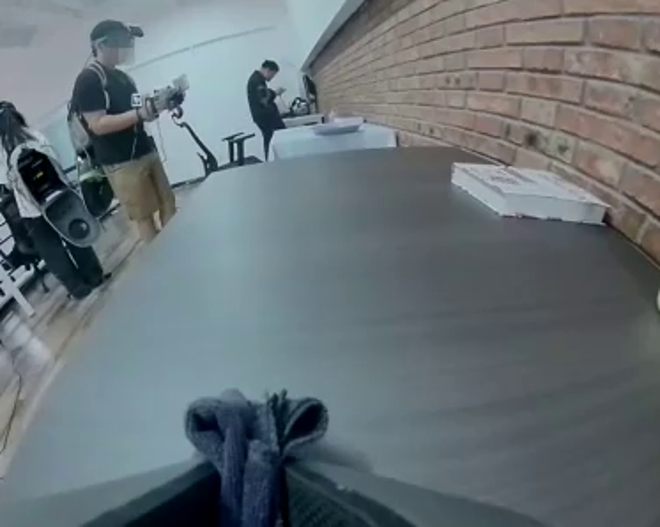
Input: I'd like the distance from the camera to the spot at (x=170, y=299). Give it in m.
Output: Depth: 0.249 meters.
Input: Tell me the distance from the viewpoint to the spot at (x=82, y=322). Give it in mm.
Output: It's about 1315 millimeters away.
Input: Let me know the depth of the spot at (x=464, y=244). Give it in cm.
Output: The depth is 32.1 centimeters.
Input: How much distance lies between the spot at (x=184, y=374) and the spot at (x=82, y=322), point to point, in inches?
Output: About 78.2 inches apart.
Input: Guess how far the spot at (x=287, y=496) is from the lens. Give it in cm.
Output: Roughly 7.7 centimeters from the viewpoint.
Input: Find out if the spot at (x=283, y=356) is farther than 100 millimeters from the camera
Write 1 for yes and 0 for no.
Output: 1
